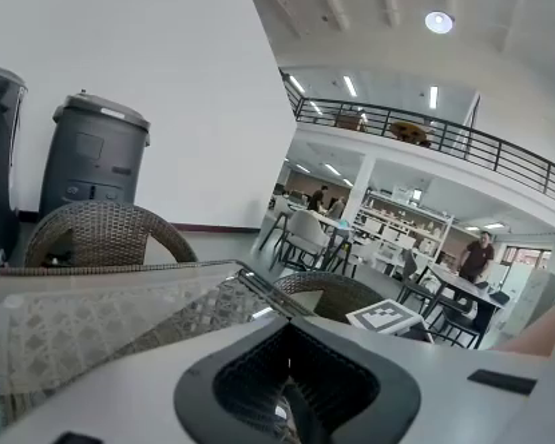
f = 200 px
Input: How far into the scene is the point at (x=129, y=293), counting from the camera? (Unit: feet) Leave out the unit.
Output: 1.0
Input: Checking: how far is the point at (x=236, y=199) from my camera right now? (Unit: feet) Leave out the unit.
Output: 9.3
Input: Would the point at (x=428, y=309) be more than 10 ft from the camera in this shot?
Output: no
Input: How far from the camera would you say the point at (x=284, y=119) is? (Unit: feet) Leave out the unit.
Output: 9.4
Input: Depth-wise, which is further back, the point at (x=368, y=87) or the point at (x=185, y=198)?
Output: point at (x=368, y=87)
